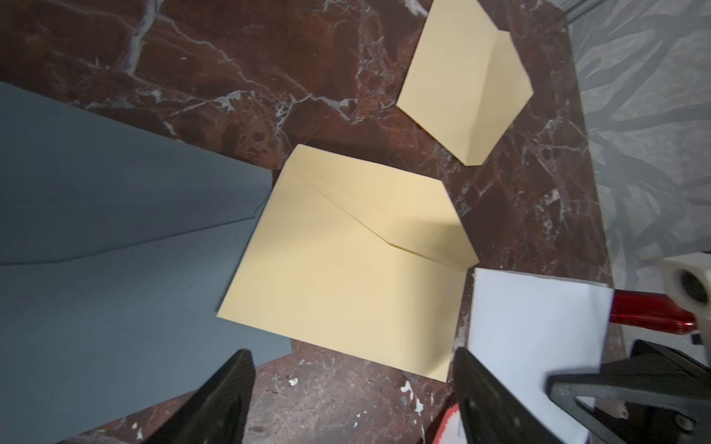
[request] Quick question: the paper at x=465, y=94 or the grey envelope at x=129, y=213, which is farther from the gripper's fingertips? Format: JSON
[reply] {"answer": "paper"}
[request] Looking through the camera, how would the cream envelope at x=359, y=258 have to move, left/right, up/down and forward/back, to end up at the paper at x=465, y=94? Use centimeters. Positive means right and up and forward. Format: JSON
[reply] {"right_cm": 13.2, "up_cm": 17.4, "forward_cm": 9.3}
